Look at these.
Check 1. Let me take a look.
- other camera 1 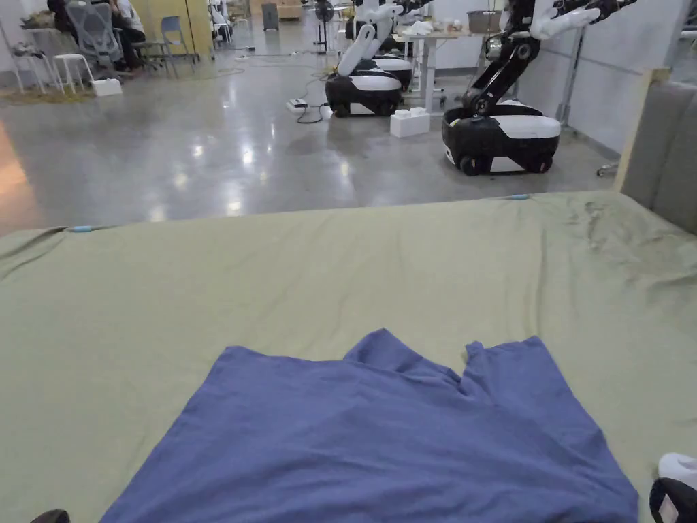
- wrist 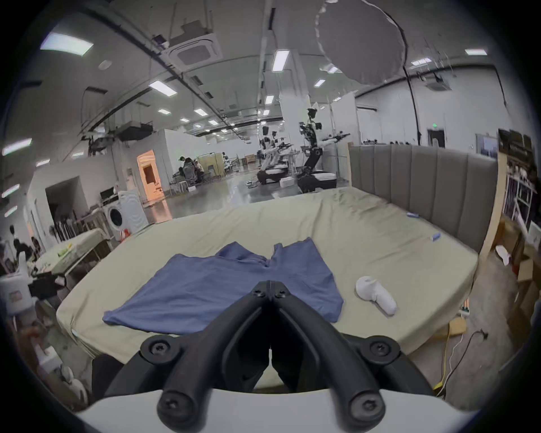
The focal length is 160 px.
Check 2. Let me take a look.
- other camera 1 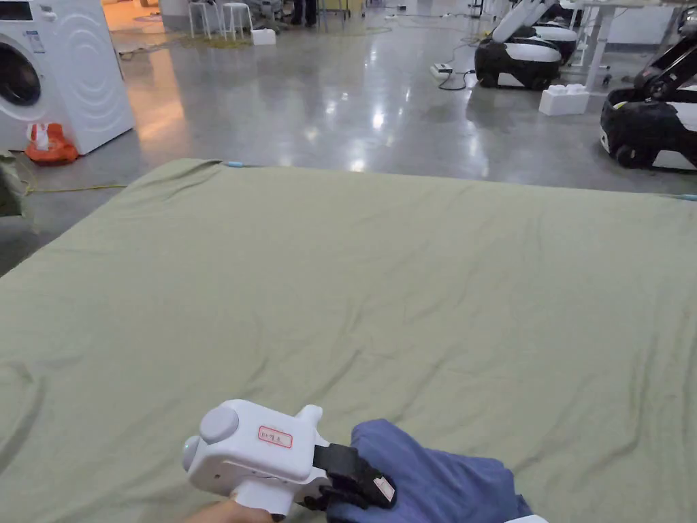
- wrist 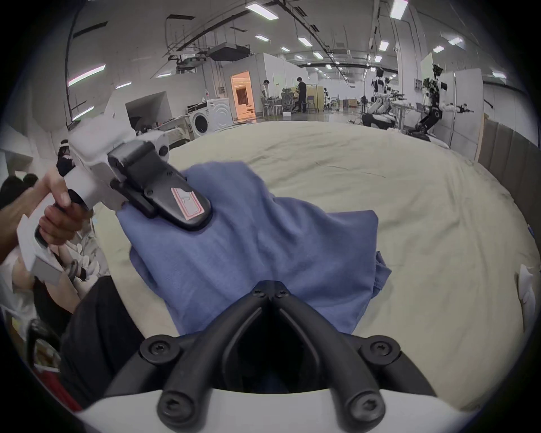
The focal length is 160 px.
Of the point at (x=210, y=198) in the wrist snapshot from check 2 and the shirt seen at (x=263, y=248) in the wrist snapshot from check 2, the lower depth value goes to the shirt seen at (x=263, y=248) in the wrist snapshot from check 2.
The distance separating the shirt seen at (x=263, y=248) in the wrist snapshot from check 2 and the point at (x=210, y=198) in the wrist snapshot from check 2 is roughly 7.8 cm.
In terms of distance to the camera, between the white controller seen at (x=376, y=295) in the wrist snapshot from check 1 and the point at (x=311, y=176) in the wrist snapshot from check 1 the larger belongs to the point at (x=311, y=176) in the wrist snapshot from check 1.
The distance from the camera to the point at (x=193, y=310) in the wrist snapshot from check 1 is 35.5 cm.
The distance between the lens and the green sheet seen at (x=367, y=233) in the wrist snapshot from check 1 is 58.6 cm.
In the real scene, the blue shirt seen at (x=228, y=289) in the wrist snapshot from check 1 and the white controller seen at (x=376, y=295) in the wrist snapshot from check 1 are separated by 39.9 cm, point to point.
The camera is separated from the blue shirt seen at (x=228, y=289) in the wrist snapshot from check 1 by 42.7 cm.
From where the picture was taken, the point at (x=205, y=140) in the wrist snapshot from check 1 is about 722.8 cm away.
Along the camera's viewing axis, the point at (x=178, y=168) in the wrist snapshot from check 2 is 42.8 cm out.
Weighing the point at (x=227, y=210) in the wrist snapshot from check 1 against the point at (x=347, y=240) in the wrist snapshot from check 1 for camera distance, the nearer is the point at (x=347, y=240) in the wrist snapshot from check 1.
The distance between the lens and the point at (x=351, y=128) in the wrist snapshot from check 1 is 239.0 cm.
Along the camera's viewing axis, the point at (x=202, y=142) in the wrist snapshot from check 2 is 73.9 cm out.
